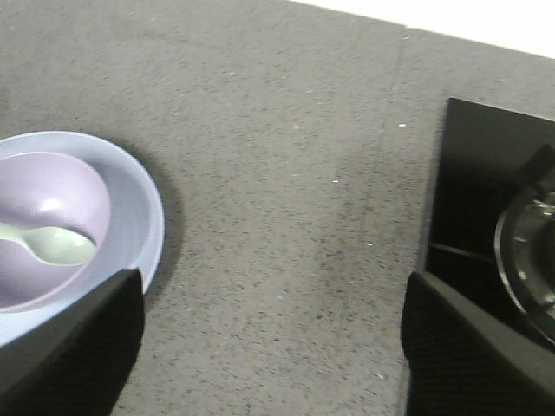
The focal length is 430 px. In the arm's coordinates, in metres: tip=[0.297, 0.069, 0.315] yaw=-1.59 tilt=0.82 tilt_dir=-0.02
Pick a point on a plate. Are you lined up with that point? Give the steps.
Plate: pixel (142, 212)
Going straight down, the gripper lands at: (269, 371)
Offset right in the image ≈ -0.118 m
Offset up in the image ≈ 0.131 m
Image right, in the arm's axes = (cos(yaw), sin(yaw)) = (cos(-1.59), sin(-1.59)) = (-0.019, -1.000)
Image up, in the arm's axes = (-sin(yaw), cos(yaw)) = (1.000, -0.019)
Move = offset right × image right + offset up × image up = -0.118 × (-0.019, -1.000) + 0.131 × (1.000, -0.019) = (0.133, 0.116) m
Target = tip + move = (0.297, 0.069) + (0.133, 0.116) = (0.430, 0.185) m
Distance to move = √(0.133² + 0.116²) = 0.176 m
Lined up (within 0.02 m)? 0.176 ≥ 0.02, so no
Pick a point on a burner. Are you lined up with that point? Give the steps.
Burner: pixel (528, 252)
Going straight down, the gripper lands at: (269, 371)
Offset right in the image ≈ 0.227 m
Offset up in the image ≈ 0.100 m
Image right, in the arm's axes = (cos(yaw), sin(yaw)) = (cos(-1.59), sin(-1.59)) = (-0.019, -1.000)
Image up, in the arm's axes = (-sin(yaw), cos(yaw)) = (1.000, -0.019)
Move = offset right × image right + offset up × image up = 0.227 × (-0.019, -1.000) + 0.100 × (1.000, -0.019) = (0.096, -0.229) m
Target = tip + move = (0.297, 0.069) + (0.096, -0.229) = (0.393, -0.160) m
Distance to move = √(0.096² + (-0.229)²) = 0.248 m
Lined up (within 0.02 m)? 0.248 ≥ 0.02, so no
